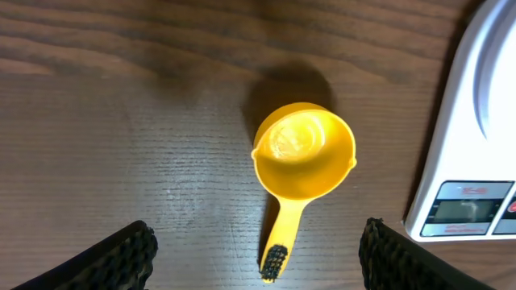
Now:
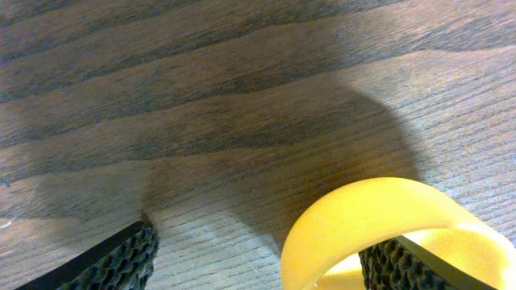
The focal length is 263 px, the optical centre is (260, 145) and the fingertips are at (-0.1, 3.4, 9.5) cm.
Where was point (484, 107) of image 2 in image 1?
[364, 99]
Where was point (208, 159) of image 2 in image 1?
[240, 71]
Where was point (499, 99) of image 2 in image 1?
[371, 98]
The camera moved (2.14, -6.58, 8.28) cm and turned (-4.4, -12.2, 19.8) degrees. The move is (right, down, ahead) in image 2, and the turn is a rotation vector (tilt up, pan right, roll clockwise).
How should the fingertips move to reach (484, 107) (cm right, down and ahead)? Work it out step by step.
Same point in image 1: (364, 99)
Lens distortion: small
With the camera's turn undone = (364, 99) rotated by (4.4, 12.2, -19.8) degrees = (408, 24)
Parallax in y = 24 − 107 = -83 px
Pixels from centre = 24 − 145 = -121 px
Depth = (focal length × move down − pixels from centre × move ahead) / parallax = (263 × (-6.58) − (-121) × 8.28) / (-83) = (-1730.54 − (-1001.88)) / (-83) = -728.66 / (-83) = 8.8 cm
Right of the camera = (x − centre x) × depth / focal length = (484 − 260) × 8.8 / 263 = 7.5 cm
Down from the camera = (y − centre y) × depth / focal length = (107 − 145) × 8.8 / 263 = -1.3 cm
Offset = (right, down, depth) − fingertips = (7.5, -1.3, 8.8) − (-0.1, 3.4, 9.5) = (7.6, -4.7, -0.7) cm
If I closed now, would that point be between the fingertips? no
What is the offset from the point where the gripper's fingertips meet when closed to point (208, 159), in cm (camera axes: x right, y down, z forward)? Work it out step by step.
Same point in image 1: (240, 71)
Lens distortion: small
With the camera's turn undone = (240, 71) rotated by (4.4, 12.2, -19.8) degrees = (267, 51)
Parallax in y = 51 − 159 = -108 px
Pixels from centre = 51 − 145 = -94 px
Depth = (focal length × move down − pixels from centre × move ahead) / parallax = (263 × (-6.58) − (-94) × 8.28) / (-108) = (-1730.54 − (-778.32)) / (-108) = -952.22 / (-108) = 8.8 cm
Right of the camera = (x − centre x) × depth / focal length = (208 − 260) × 8.8 / 263 = -1.7 cm
Down from the camera = (y − centre y) × depth / focal length = (159 − 145) × 8.8 / 263 = 0.5 cm
Offset = (right, down, depth) − fingertips = (-1.7, 0.5, 8.8) − (-0.1, 3.4, 9.5) = (-1.6, -2.9, -0.7) cm
If I closed now, would that point be between the fingertips? no
